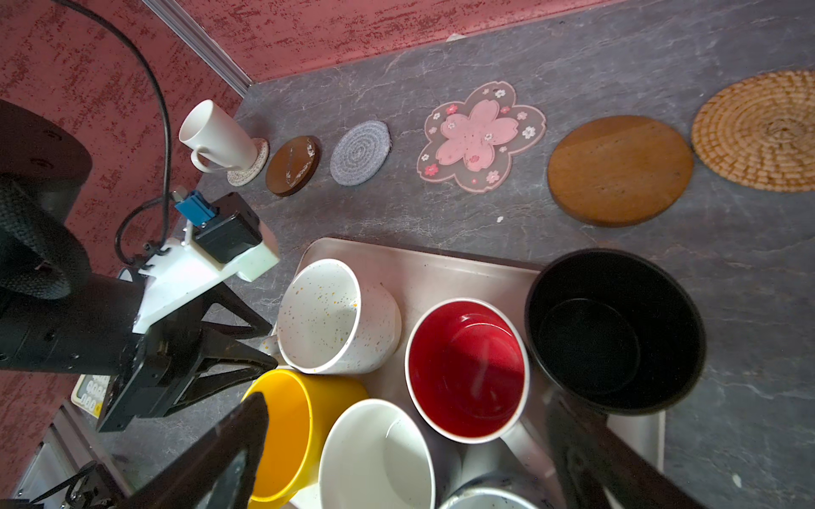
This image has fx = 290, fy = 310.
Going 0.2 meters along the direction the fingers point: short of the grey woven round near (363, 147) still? Yes.
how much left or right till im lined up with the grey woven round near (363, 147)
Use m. Relative to the jaws, the side-to-side position of the grey woven round near (363, 147) is 0.062 meters to the left.
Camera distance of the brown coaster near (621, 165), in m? Relative to the camera, the brown coaster near (621, 165) sits at a depth of 0.264 meters.
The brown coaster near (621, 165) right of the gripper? Yes.
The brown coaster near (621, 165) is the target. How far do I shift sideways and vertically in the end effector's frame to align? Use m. To line the gripper up with the brown coaster near (621, 165) in its own frame, it should move 0.200 meters to the right and 0.035 meters up.
